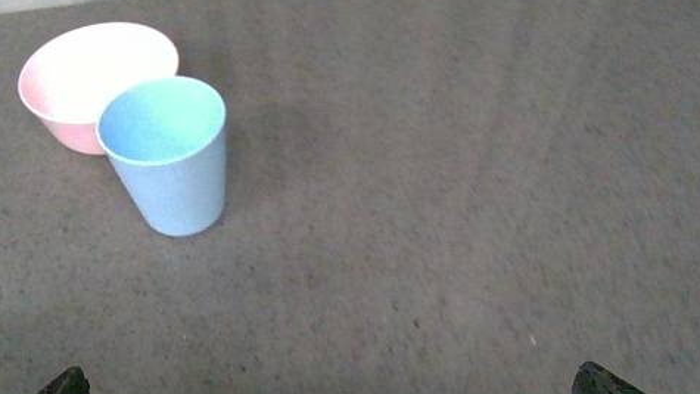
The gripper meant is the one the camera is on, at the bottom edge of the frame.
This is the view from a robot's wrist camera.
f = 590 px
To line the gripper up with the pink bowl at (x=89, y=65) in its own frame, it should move 165 mm left and 38 mm down.
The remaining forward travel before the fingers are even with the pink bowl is 410 mm.
